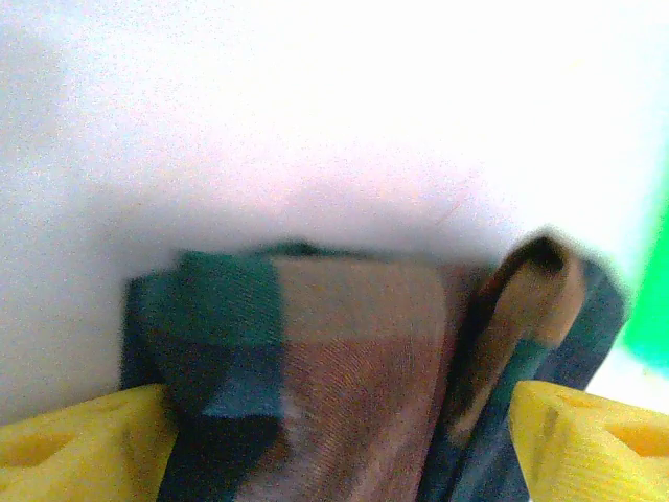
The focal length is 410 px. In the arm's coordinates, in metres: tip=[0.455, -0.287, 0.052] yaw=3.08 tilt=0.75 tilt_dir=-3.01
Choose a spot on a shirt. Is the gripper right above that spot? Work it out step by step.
Shirt: at (345, 346)
Spot straight below the gripper: (341, 403)
Offset right in the picture ≈ -0.003 m
Offset up in the picture ≈ 0.018 m
Picture right, in the arm's axes = (cos(yaw), sin(yaw)) = (cos(3.08), sin(3.08)) = (-0.998, 0.062)
Picture up, in the arm's axes = (-sin(yaw), cos(yaw)) = (-0.062, -0.998)
Move = offset right · picture right + offset up · picture up = -0.003 · (-0.998, 0.062) + 0.018 · (-0.062, -0.998) = (0.002, -0.018) m
Target = tip + move = (0.455, -0.287) + (0.002, -0.018) = (0.457, -0.305) m
Distance to move = √(0.002² + (-0.018)²) = 0.018 m
Lined up (within 0.02 m)? 0.018 < 0.02, so yes
